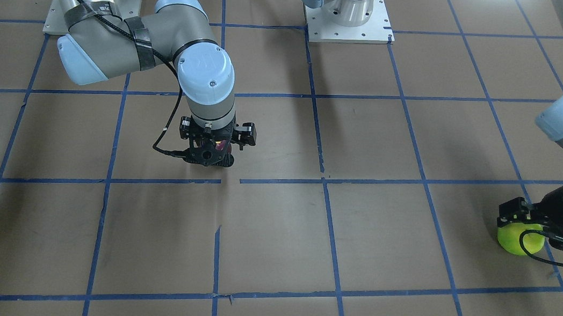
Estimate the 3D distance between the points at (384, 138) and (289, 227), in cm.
34.0
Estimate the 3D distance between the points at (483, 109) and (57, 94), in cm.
110.4
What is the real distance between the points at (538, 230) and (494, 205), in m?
0.11
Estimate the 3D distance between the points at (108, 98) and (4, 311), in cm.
49.4
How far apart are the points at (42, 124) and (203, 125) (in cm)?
51.3
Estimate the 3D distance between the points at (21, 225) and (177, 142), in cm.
36.5
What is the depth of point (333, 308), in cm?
73.3
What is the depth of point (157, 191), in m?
0.83
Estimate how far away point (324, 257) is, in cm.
78.1
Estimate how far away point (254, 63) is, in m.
1.03
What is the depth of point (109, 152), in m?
0.88
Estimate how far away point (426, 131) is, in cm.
94.5
